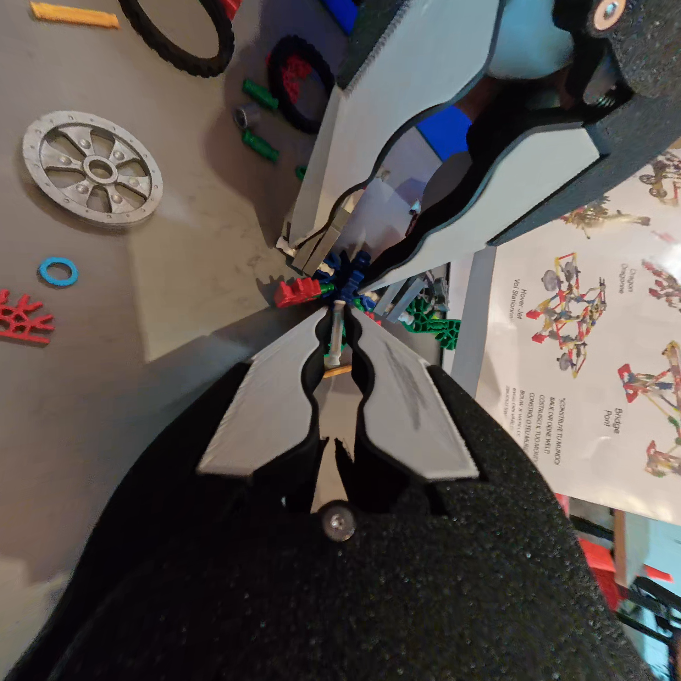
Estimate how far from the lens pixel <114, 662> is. 37 millimeters
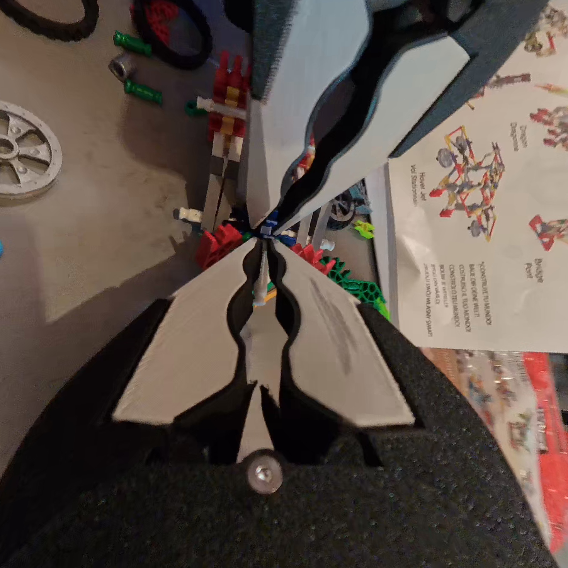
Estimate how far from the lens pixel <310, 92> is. 104 millimeters
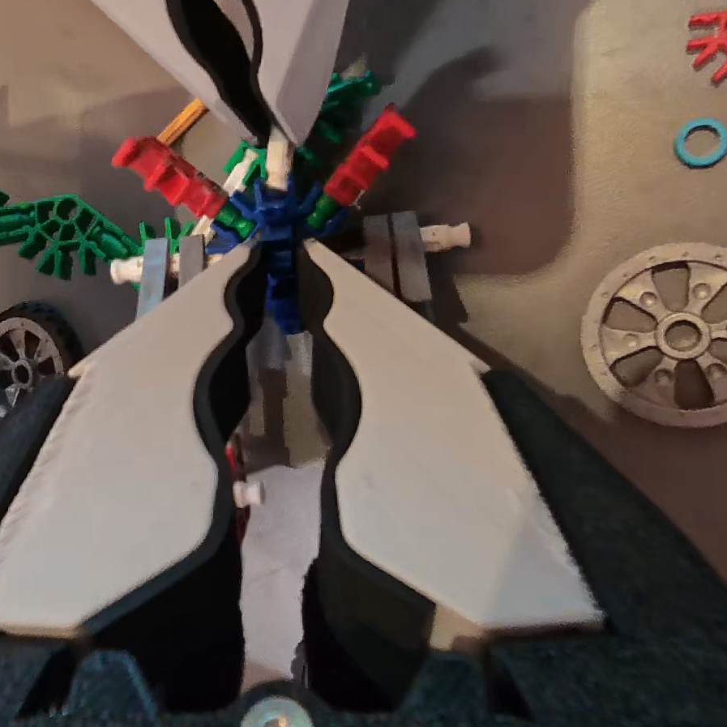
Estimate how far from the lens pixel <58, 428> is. 83 millimeters
